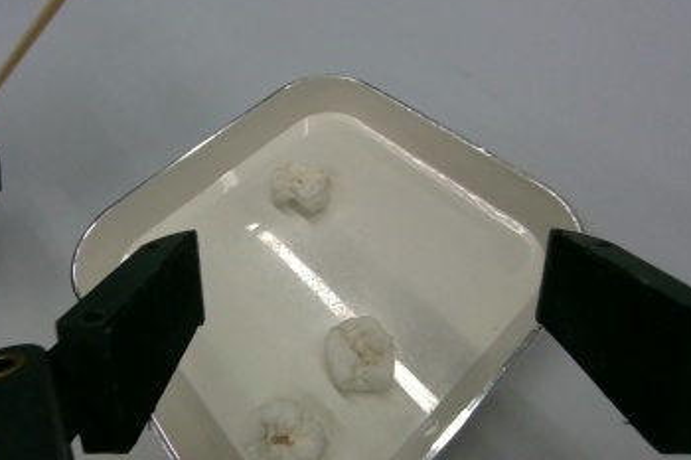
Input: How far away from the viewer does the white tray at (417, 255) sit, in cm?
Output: Somewhere near 16.4cm.
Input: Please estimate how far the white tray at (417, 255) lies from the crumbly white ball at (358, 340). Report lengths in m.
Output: 0.043m or so.
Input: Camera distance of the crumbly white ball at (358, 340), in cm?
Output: About 13.9cm from the camera.
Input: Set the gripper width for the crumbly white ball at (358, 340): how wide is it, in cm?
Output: roughly 2.2cm
